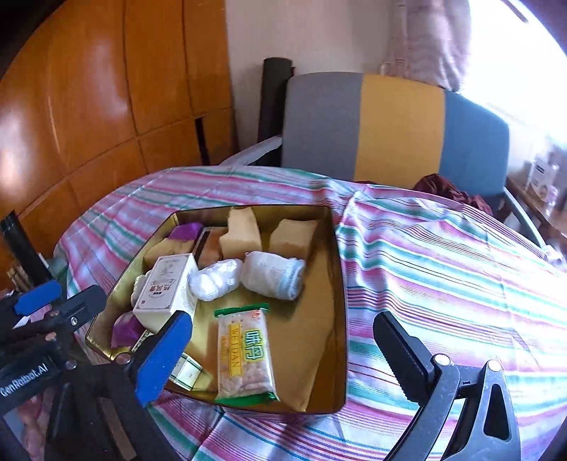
Tell me: the striped bench near <443, 268> or the surface at <233, 364>, which is nearer the camera? The surface at <233, 364>.
What is the true 3D distance from the surface at <388, 120> to the striped bench near <443, 268>, in cm? 76.1 centimetres.
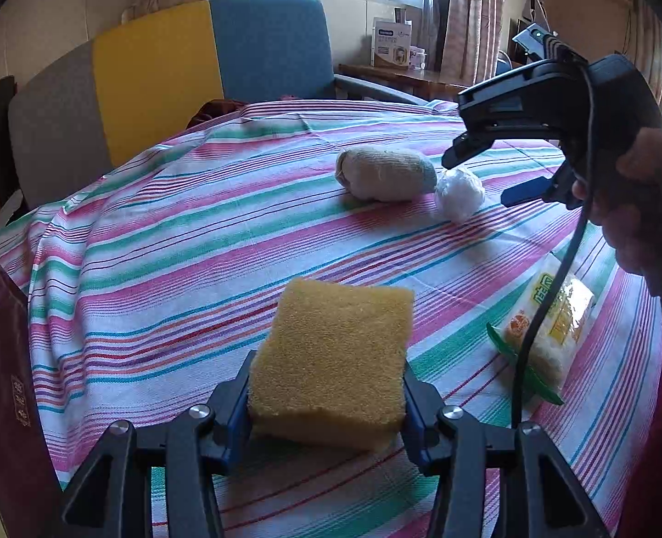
Tell me: the chair near <165, 82> or the yellow sponge near <335, 356>, which is nearer the camera? The yellow sponge.
What is the true 3D distance from the yellow sponge near <335, 356> to the striped cloth near <184, 256>, in cm? 13.8 centimetres.
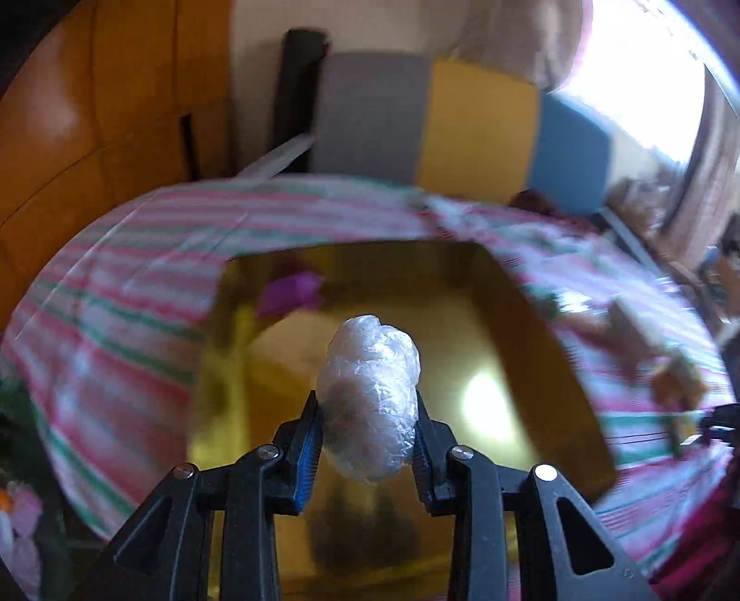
Tell me: the surface at <442, 126> or the surface at <462, 450>, which is nearer the camera? The surface at <462, 450>.
What is the true 3D distance from the surface at <342, 268> to the chair near <462, 120>, in cm? 81.8 centimetres.
